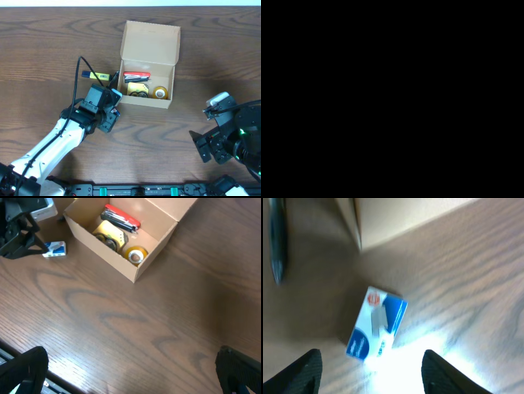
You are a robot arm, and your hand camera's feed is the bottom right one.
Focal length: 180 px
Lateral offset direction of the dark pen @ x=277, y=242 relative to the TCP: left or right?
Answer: left
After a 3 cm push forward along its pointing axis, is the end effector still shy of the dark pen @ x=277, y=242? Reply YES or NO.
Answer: YES
